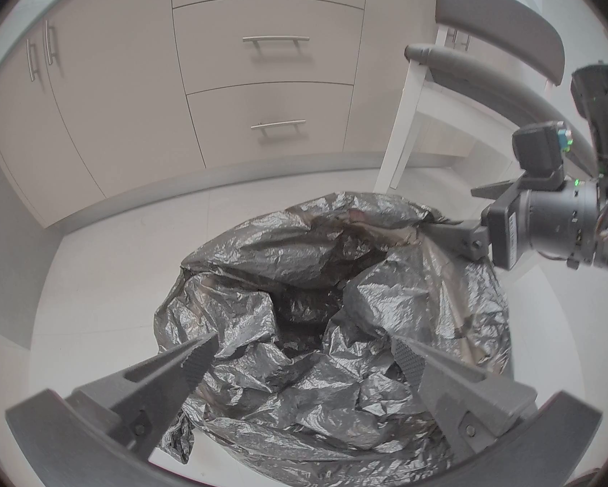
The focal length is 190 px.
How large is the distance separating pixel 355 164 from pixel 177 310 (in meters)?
0.782

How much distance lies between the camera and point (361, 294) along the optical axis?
13.2cm

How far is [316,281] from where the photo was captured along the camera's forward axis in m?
0.185

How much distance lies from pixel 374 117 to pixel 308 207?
0.570m

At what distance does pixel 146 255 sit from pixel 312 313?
1.692ft

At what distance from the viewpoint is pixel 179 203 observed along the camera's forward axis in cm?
56.8

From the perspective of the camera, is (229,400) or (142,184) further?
(142,184)

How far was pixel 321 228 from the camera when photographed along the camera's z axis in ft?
0.591

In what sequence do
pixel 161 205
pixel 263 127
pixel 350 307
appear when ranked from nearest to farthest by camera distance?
pixel 350 307, pixel 263 127, pixel 161 205

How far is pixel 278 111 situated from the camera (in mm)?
446

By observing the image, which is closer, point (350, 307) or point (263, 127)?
point (350, 307)

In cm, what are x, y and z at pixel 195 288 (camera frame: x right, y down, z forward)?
(-8.6, 3.5, 13.2)

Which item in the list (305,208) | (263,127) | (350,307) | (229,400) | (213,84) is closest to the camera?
(229,400)

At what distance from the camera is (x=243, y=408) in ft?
0.296

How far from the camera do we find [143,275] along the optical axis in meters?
0.395

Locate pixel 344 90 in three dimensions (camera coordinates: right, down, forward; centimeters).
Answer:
(11.6, -43.7, 43.8)

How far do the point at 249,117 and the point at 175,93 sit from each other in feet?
0.662

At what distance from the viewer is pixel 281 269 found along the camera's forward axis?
0.515ft

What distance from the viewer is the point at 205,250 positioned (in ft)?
0.502

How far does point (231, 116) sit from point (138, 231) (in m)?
0.463

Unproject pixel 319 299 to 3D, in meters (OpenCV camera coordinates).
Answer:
(0.018, 0.064, 0.209)

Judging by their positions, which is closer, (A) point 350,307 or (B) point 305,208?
(A) point 350,307

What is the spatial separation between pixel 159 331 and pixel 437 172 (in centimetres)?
119.0
